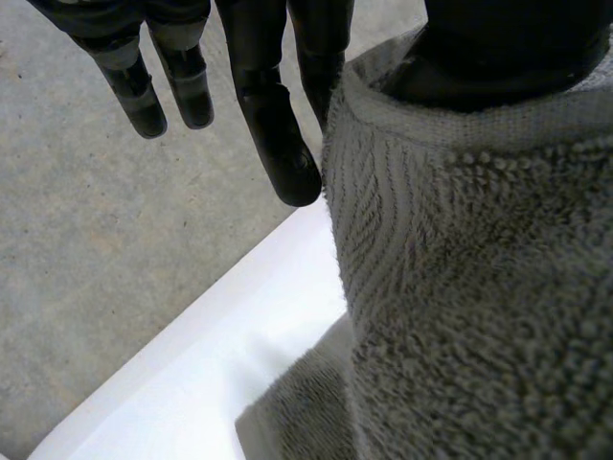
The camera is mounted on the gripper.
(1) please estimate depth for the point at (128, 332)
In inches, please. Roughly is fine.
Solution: 21 inches.
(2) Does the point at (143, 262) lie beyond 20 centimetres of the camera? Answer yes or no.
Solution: Yes.
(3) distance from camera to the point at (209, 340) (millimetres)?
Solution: 404 millimetres.
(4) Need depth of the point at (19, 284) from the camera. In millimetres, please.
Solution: 479 millimetres.
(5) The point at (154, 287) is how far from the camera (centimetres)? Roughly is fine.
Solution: 55 centimetres.
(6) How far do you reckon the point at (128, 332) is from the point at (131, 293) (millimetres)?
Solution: 55 millimetres.
